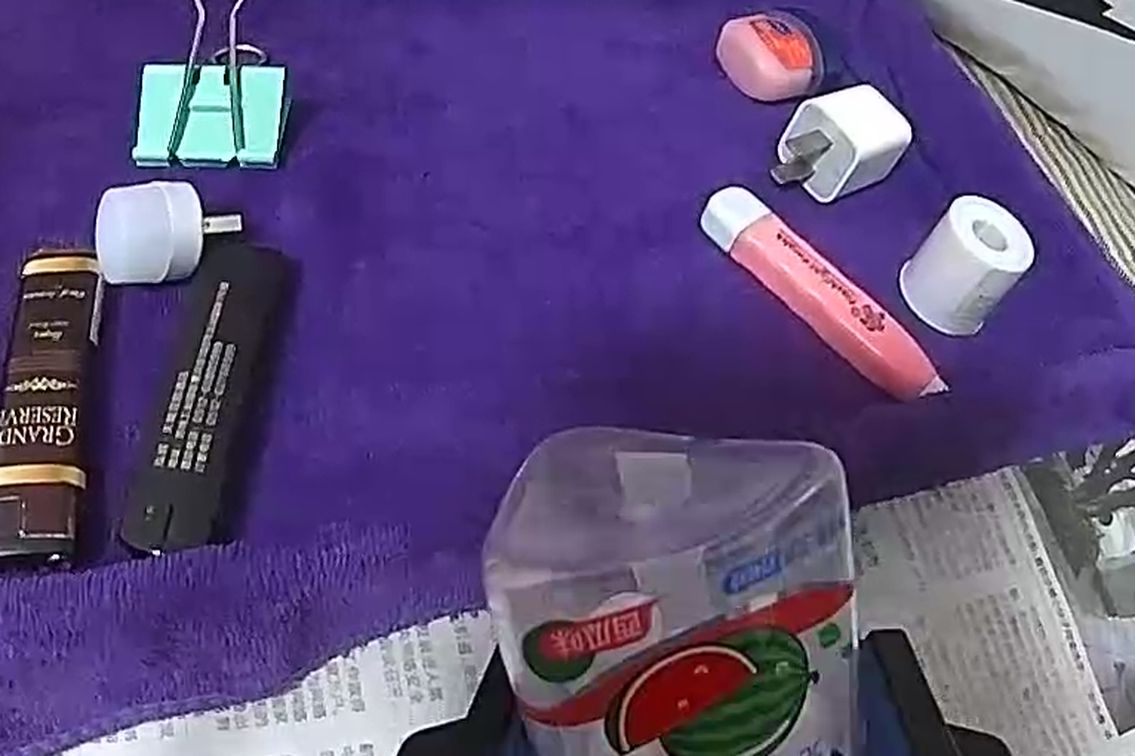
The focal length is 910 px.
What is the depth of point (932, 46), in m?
0.295
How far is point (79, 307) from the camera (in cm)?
16.8
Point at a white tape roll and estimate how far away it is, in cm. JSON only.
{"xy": [965, 264], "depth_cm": 24.3}
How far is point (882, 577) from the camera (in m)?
0.217
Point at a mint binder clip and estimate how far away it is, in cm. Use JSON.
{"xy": [212, 104], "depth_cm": 20.2}
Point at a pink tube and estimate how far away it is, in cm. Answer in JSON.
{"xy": [815, 312], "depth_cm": 23.9}
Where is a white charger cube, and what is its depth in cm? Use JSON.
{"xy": [848, 141], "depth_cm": 25.6}
